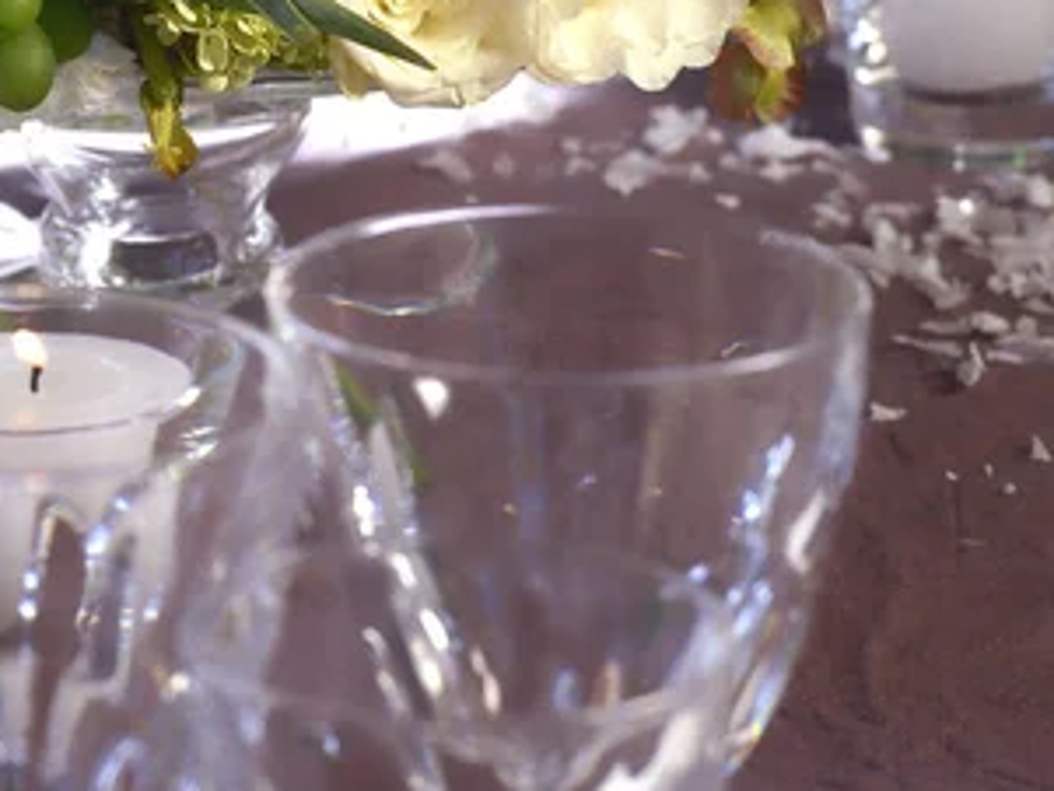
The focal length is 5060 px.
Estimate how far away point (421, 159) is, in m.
1.232
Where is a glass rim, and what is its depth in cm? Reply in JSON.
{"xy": [551, 372], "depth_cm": 78.6}
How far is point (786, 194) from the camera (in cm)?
122.1
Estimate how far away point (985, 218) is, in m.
1.191
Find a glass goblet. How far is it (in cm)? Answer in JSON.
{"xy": [586, 509], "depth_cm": 78.9}
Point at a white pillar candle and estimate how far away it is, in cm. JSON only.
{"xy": [36, 432], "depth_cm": 73.3}
